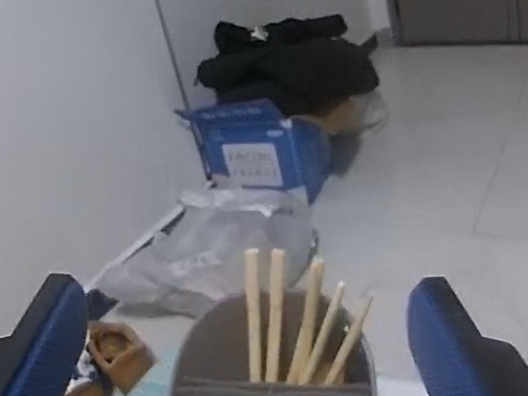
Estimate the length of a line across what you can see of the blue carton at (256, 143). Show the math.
Real span ≈ 38.9 cm
Opposite edges: (193, 131), (329, 157)
Apparent span = √((329 - 193)² + (157 - 131)²) = 138 px
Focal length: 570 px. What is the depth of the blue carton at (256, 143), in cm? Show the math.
Distance from the camera = focal length · real span / apparent span = 570 · 38.9 / 138 = 160.7 cm
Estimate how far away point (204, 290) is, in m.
1.068
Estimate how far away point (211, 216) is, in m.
1.331
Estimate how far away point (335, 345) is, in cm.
27.6
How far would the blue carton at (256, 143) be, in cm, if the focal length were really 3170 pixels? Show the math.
Distance from the camera = focal length · real span / apparent span = 3170 · 38.9 / 138 = 893.6 cm
